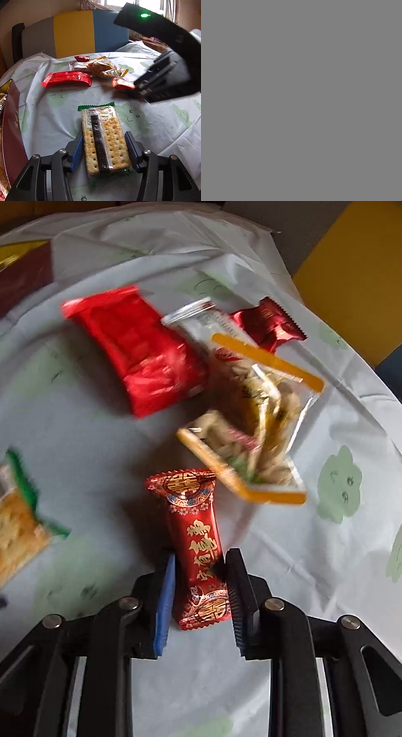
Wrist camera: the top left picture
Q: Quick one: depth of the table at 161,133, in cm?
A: 12.1cm
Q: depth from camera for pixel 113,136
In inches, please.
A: 3.9in
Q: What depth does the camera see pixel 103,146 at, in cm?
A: 9.2cm
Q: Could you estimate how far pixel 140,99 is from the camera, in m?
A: 0.178m
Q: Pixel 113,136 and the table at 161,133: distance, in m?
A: 0.084m
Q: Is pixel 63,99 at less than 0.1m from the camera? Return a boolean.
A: false
